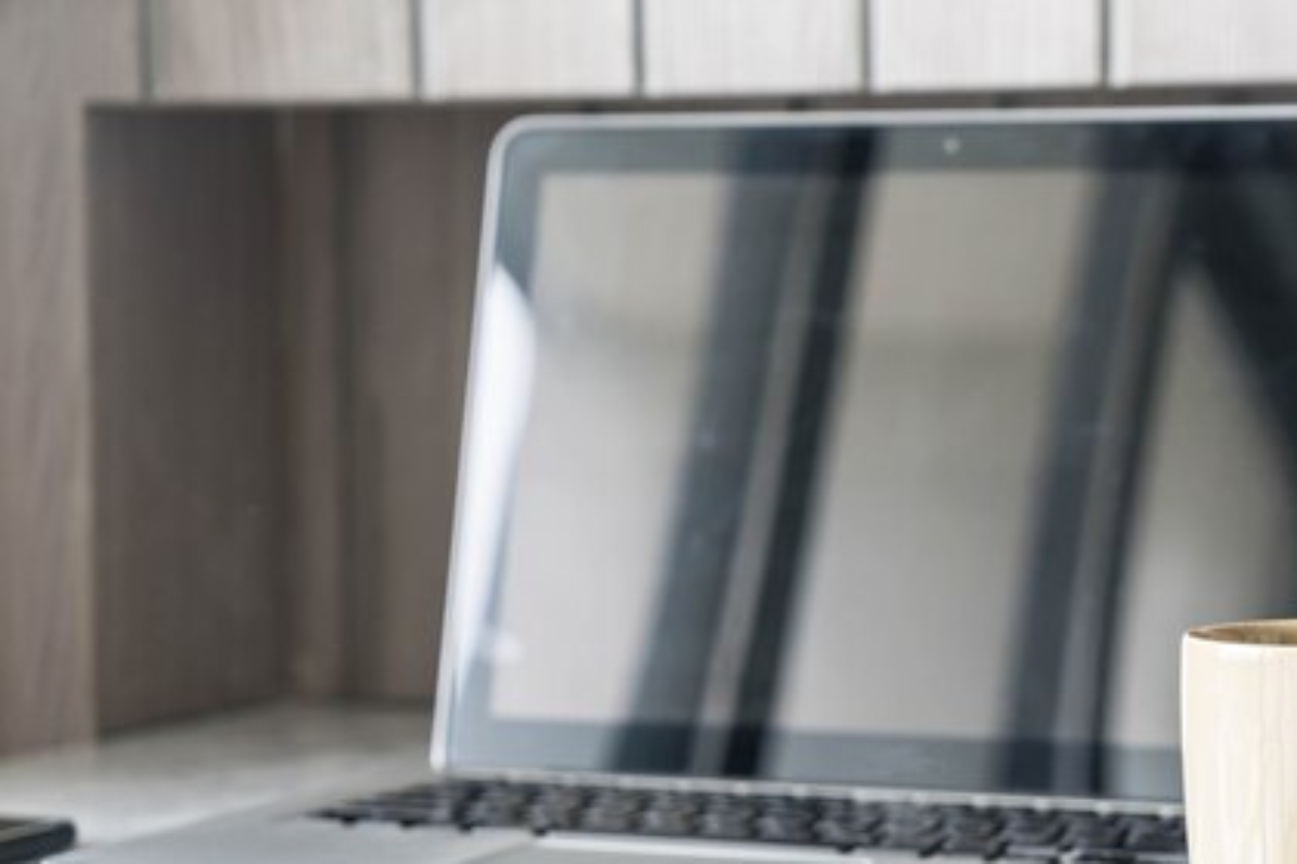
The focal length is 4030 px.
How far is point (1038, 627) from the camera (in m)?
1.163
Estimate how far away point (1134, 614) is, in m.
1.156
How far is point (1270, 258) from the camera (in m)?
1.156
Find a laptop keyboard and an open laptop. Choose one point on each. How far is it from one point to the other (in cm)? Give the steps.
Laptop keyboard: at (781, 819), depth ≈ 111.4 cm
Open laptop: at (874, 531), depth ≈ 118.3 cm
Difference in the image plane ≈ 8.5 cm
Depth difference = 118.3 − 111.4 = 6.9 cm
Total distance = √(difference in the image plane² + depth difference²) = √(8.5² + 6.9²) = 10.9 cm
